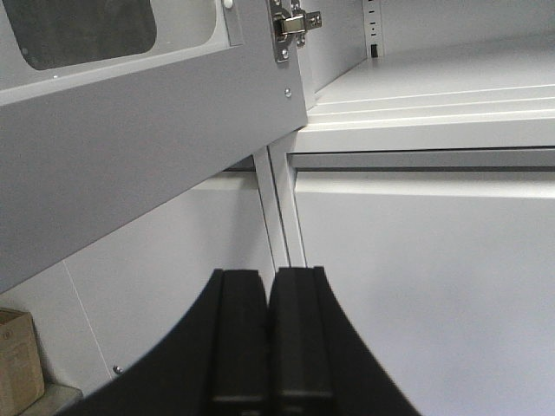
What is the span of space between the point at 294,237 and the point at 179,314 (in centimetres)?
27.2

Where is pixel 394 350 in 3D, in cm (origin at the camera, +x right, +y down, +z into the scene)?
(14.5, 18.5, 49.3)

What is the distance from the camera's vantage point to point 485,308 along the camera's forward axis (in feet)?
1.375

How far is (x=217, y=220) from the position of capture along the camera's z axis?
54.8cm

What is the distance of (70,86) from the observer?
0.794 ft

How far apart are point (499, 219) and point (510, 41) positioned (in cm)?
42.6

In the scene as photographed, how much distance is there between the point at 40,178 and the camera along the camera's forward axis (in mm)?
231

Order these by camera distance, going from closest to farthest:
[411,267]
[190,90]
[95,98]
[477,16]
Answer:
1. [95,98]
2. [190,90]
3. [411,267]
4. [477,16]

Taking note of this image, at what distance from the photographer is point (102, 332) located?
80.5cm

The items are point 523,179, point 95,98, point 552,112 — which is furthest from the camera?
point 523,179

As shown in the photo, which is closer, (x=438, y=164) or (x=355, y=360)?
(x=355, y=360)

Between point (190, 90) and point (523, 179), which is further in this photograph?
point (523, 179)

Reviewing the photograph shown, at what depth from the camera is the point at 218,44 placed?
1.157 feet

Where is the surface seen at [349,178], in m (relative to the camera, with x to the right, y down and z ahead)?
(0.087, -0.010, 0.447)

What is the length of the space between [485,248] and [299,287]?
35.3 centimetres

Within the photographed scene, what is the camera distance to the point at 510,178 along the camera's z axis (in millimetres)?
375

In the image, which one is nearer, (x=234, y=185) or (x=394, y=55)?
(x=234, y=185)

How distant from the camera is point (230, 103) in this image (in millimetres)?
348

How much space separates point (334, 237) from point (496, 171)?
0.567 feet

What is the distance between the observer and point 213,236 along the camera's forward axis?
56.1 centimetres

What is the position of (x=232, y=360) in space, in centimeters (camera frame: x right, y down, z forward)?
(-0.6, 3.2, 8.1)

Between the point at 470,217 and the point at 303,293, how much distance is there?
1.126 ft

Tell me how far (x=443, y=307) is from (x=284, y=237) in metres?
0.185
